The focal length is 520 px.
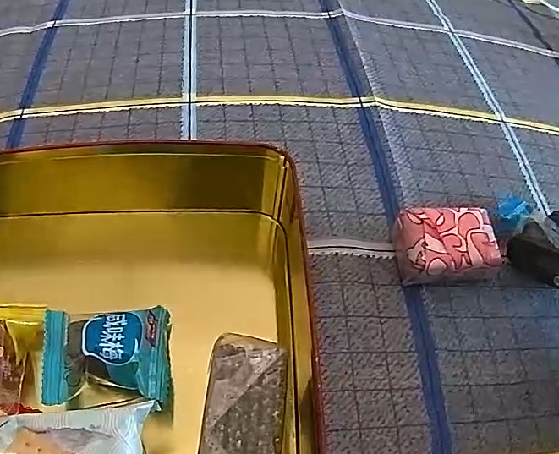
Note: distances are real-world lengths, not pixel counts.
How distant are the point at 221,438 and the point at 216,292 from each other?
0.084 meters

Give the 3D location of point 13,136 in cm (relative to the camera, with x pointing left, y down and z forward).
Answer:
(15.4, -6.0, 27.9)

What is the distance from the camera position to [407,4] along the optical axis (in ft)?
1.354

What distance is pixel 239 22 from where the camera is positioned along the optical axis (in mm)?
365

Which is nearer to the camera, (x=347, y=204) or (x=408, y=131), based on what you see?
(x=347, y=204)

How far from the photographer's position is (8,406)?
171 millimetres

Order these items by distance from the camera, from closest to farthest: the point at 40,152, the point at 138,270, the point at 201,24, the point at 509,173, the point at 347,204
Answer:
the point at 40,152
the point at 138,270
the point at 347,204
the point at 509,173
the point at 201,24

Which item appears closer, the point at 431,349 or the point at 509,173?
the point at 431,349

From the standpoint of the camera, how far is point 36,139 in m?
0.278

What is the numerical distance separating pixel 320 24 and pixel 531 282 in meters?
0.237

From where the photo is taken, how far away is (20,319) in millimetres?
193

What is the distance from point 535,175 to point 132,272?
0.248 meters

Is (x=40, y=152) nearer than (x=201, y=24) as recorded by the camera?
Yes

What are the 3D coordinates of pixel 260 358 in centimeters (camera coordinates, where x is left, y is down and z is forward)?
(0.6, 4.4, 17.3)

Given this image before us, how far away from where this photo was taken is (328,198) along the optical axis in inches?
10.56

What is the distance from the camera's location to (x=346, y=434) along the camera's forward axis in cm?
19.6

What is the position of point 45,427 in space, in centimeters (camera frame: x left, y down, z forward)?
(7.6, 6.4, 14.7)

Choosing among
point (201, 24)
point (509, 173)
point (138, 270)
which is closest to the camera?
point (138, 270)

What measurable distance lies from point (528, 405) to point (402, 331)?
0.070 meters

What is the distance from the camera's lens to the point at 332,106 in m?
0.314

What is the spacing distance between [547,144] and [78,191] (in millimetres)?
297

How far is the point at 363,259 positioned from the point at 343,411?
0.076 metres

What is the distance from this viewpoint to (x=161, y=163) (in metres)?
0.221
